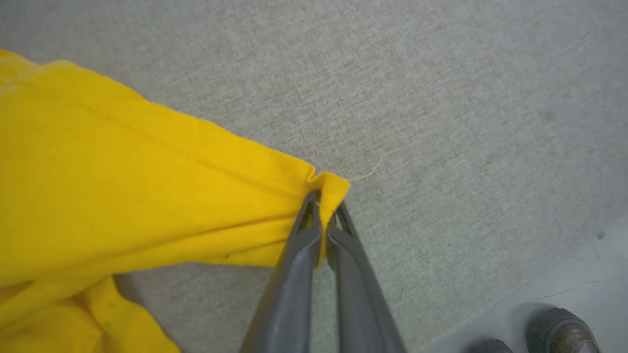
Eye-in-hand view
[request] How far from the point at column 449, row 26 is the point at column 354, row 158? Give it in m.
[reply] 0.098 m.
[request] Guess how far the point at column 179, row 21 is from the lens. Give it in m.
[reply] 0.130 m.
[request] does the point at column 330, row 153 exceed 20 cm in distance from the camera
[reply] No.
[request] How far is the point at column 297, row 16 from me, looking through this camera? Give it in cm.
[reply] 13.4 cm.
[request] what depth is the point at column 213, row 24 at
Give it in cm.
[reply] 13.1 cm.
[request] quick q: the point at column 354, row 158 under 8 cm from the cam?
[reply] No.
